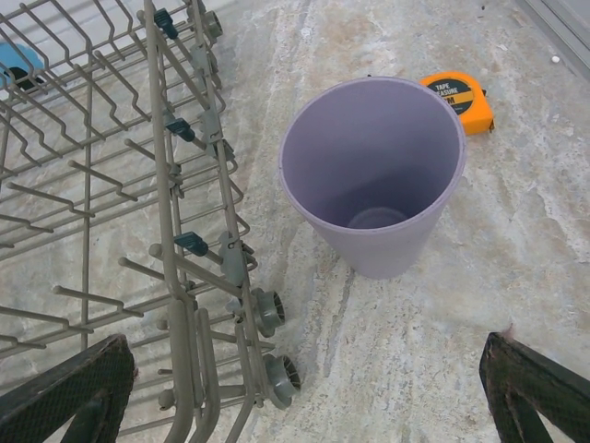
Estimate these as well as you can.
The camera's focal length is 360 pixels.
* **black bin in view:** no
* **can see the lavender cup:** yes
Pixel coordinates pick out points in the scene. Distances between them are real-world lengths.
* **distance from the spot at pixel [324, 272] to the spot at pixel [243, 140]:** 16 cm
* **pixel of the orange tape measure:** [458, 97]
